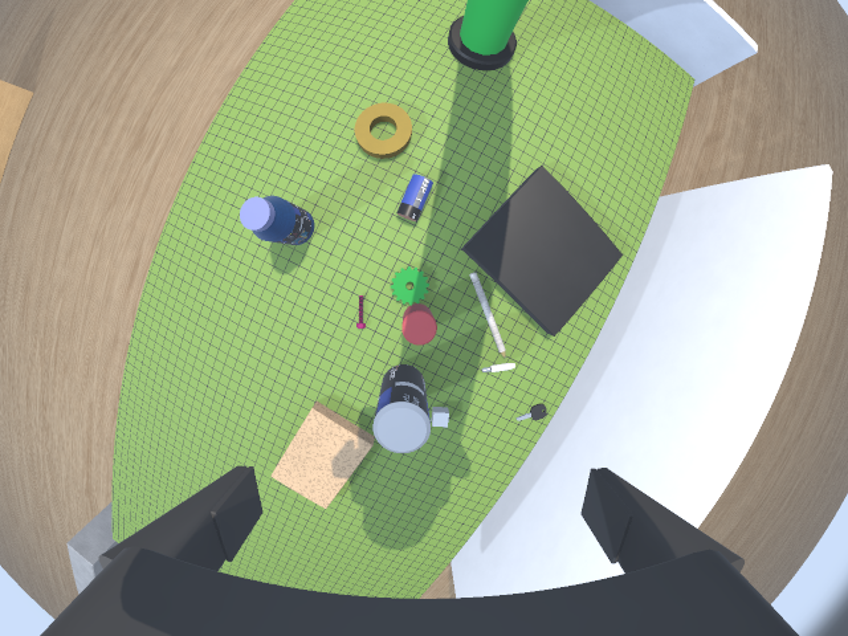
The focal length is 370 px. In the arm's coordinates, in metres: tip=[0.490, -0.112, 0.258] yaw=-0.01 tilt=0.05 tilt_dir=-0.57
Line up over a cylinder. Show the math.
Cylinder: at (419, 325)
Spot straight below the gripper: (412, 329)
Gap right in the image ≈ 0.008 m
Gap up in the image ≈ 0.005 m
Image right, in the arm's axes = (cos(yaw), sin(yaw)) = (cos(-0.01), sin(-0.01)) = (1.000, -0.010)
Image up, in the arm's axes = (-sin(yaw), cos(yaw)) = (0.010, 1.000)
Move = gap right × image right + gap up × image up = 0.008 × (1.000, -0.010) + 0.005 × (0.010, 1.000) = (0.008, 0.005) m
New position = tip + move = (0.490, -0.112) + (0.008, 0.005) = (0.498, -0.107) m
Length of the move = √(0.008² + 0.005²) = 0.009 m
Lined up before the move (within 0.02 m)? 0.009 < 0.02, so yes
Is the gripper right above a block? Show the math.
Block: at (440, 416)
Spot straight below the gripper: (412, 329)
Gap right in the image ≈ 0.035 m
Gap up in the image ≈ -0.119 m
Image right, in the arm's axes = (cos(yaw), sin(yaw)) = (cos(-0.01), sin(-0.01)) = (1.000, -0.010)
Image up, in the arm's axes = (-sin(yaw), cos(yaw)) = (0.010, 1.000)
Move = gap right × image right + gap up × image up = 0.035 × (1.000, -0.010) + (-0.119) × (0.010, 1.000) = (0.034, -0.119) m
New position = tip + move = (0.490, -0.112) + (0.034, -0.119) = (0.524, -0.231) m
Length of the move = √(0.034² + (-0.119)²) = 0.124 m
Lined up (within 0.02 m)? 0.124 ≥ 0.02, so no
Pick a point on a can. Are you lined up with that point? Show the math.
Can: at (402, 411)
Spot straight below the gripper: (412, 329)
Gap right in the image ≈ -0.009 m
Gap up in the image ≈ -0.062 m
Image right, in the arm's axes = (cos(yaw), sin(yaw)) = (cos(-0.01), sin(-0.01)) = (1.000, -0.010)
Image up, in the arm's axes = (-sin(yaw), cos(yaw)) = (0.010, 1.000)
Move = gap right × image right + gap up × image up = -0.009 × (1.000, -0.010) + (-0.062) × (0.010, 1.000) = (-0.010, -0.062) m
New position = tip + move = (0.490, -0.112) + (-0.010, -0.062) = (0.480, -0.174) m
Length of the move = √((-0.010)² + (-0.062)²) = 0.063 m
Lined up (within 0.02 m)? 0.063 ≥ 0.02, so no
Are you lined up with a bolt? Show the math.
Bolt: at (361, 314)
Spot straight below the gripper: (412, 329)
Gap right in the image ≈ -0.060 m
Gap up in the image ≈ 0.006 m
Image right, in the arm's axes = (cos(yaw), sin(yaw)) = (cos(-0.01), sin(-0.01)) = (1.000, -0.010)
Image up, in the arm's axes = (-sin(yaw), cos(yaw)) = (0.010, 1.000)
Move = gap right × image right + gap up × image up = -0.060 × (1.000, -0.010) + 0.006 × (0.010, 1.000) = (-0.060, 0.007) m
New position = tip + move = (0.490, -0.112) + (-0.060, 0.007) = (0.430, -0.105) m
Length of the move = √((-0.060)² + 0.007²) = 0.060 m
Lined up (within 0.02 m)? 0.060 ≥ 0.02, so no
